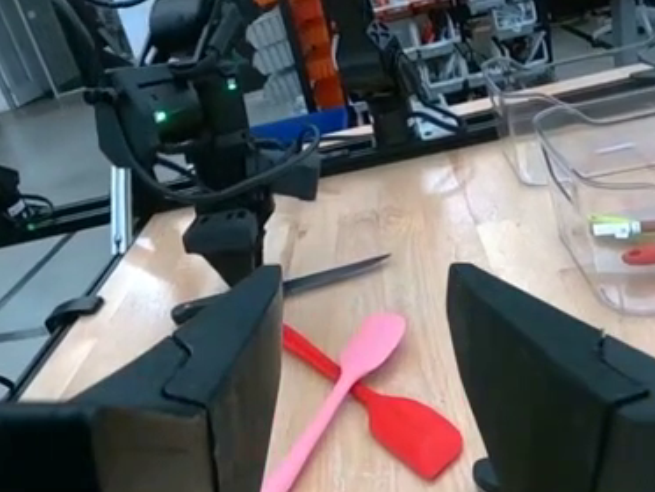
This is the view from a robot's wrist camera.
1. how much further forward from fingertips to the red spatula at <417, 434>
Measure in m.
Along where the gripper points, the separation between its tips and the red spatula at <417, 434> is 0.174 meters.
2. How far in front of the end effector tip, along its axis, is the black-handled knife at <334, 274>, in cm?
The forward offset of the black-handled knife at <334, 274> from the gripper's fingertips along the approach axis is 37.4 centimeters.
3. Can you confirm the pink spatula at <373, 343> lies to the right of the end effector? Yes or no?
Yes.
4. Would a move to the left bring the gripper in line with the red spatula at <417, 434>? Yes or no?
No.
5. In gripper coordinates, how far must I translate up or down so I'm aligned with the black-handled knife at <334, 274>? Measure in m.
The up/down offset of the black-handled knife at <334, 274> from the tool axis, in the gripper's own frame, is 0.206 meters down.
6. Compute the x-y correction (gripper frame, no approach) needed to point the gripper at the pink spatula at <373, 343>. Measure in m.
To center the pink spatula at <373, 343> on the tool axis, the gripper moves 0.037 meters right and 0.196 meters down.
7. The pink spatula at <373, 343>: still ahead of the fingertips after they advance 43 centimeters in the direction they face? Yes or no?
No.
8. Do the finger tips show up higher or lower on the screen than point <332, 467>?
The finger tips are higher in the camera image.
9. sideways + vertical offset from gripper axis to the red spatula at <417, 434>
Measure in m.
The alignment correction needed for the red spatula at <417, 434> in the tool frame is 0.056 meters right and 0.205 meters down.
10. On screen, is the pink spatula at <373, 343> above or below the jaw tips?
The pink spatula at <373, 343> appears below the jaw tips in the picture.
